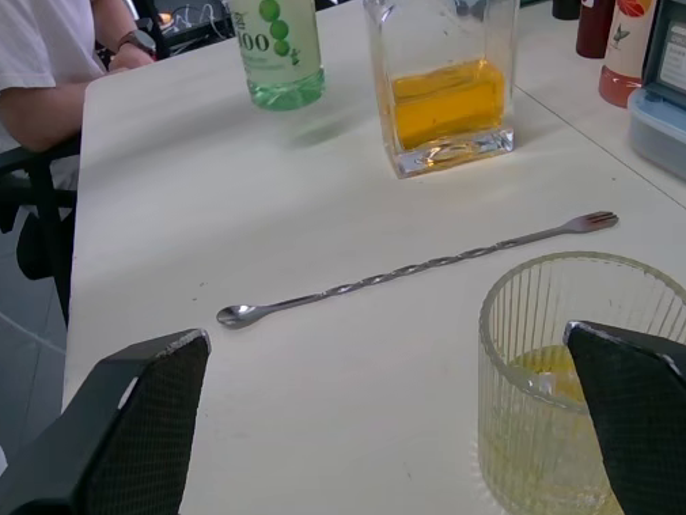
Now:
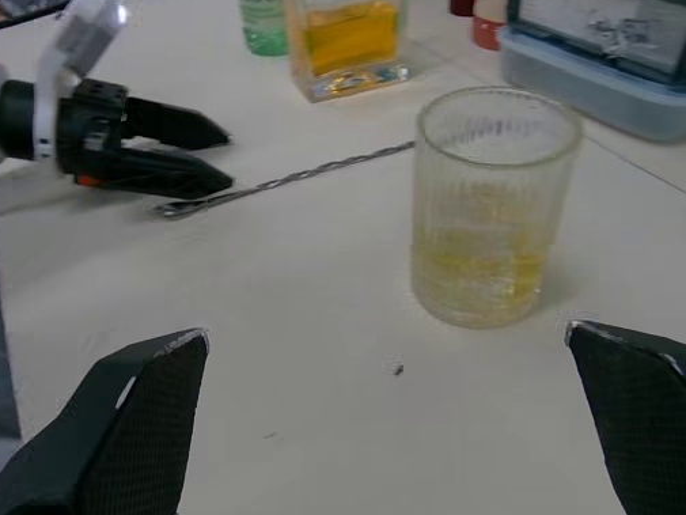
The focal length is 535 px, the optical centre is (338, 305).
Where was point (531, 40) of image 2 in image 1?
[672, 111]
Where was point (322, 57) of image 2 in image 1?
[413, 126]
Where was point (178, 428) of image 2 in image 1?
on the gripper
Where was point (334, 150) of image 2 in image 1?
[417, 245]
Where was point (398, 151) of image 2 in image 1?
[488, 253]
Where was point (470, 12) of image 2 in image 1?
[602, 55]
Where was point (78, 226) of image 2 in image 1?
[143, 327]
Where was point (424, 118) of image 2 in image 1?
[496, 301]
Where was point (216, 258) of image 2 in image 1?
[270, 386]
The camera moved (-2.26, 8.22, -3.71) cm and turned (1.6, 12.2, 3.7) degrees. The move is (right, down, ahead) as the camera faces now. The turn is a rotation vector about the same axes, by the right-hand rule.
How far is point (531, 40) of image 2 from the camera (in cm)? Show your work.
Match in image 1: (672, 111)
Lens distortion: small
With the camera's turn undone = (672, 111) rotated by (-1.6, -12.2, -3.7) degrees = (517, 130)
Shift in y = 130 − 40 = 90 px
Pixels from centre = 130 − 305 = -175 px
Depth = (focal length × move down − pixels from centre × move ahead) ÷ shift = (535 × 8.22 − (-175) × (-3.71)) ÷ 90 = (4397.7 − 649.25) ÷ 90 = 3748.45 ÷ 90 = 41.6 cm
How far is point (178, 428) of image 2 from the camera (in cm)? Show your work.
Match in image 1: it moves with the camera, so can't triangulate
Estimated depth ≈ 8.6 cm
